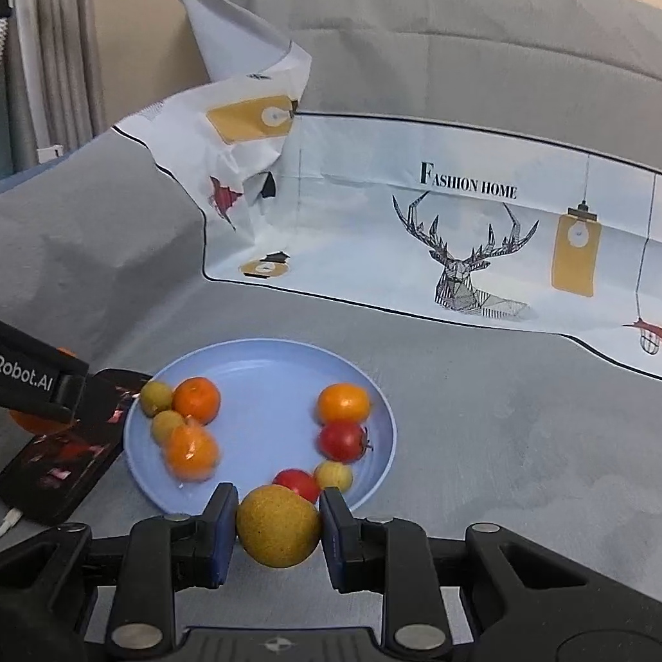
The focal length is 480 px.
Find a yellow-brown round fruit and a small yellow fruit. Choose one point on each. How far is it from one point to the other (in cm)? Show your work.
Yellow-brown round fruit: pixel (279, 529), depth: about 12.5 cm
Small yellow fruit: pixel (335, 474), depth: about 31.7 cm
Gap in the image plane: about 4.2 cm
Depth gap = 31.7 - 12.5 = 19.2 cm
Total distance = sqrt(gap in the image plane^2 + depth gap^2) = sqrt(4.2^2 + 19.2^2) = 19.7 cm
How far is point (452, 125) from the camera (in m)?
0.52
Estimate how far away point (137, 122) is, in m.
0.49
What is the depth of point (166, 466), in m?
0.34
